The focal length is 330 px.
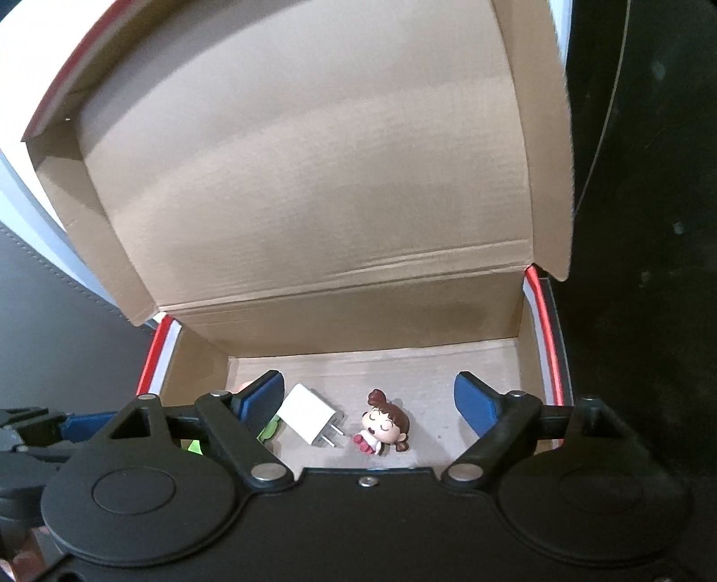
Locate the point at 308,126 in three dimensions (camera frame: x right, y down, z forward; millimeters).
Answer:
(-31, -84, 141)

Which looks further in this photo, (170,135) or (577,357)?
(577,357)

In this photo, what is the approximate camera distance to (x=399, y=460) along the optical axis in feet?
0.78

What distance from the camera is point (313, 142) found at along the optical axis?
0.15 meters

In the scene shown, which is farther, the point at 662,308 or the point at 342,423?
the point at 342,423

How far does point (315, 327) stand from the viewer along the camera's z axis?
255mm

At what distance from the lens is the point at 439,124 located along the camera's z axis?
0.13 metres

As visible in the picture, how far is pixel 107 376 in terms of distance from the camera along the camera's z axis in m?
0.24

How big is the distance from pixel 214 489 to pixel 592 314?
9.07 inches

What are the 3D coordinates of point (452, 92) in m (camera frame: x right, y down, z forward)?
(0.033, -0.092, 0.123)

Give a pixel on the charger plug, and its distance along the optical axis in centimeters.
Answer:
[312, 414], 25.9 centimeters

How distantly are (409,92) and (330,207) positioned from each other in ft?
0.23

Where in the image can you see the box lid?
(314, 148)

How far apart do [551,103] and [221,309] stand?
24.9 centimetres

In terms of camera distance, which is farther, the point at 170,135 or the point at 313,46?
the point at 170,135

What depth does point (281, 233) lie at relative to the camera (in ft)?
0.61

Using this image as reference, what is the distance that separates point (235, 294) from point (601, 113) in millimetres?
265

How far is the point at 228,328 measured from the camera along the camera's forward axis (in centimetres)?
27.3

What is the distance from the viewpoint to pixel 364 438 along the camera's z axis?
0.24 meters
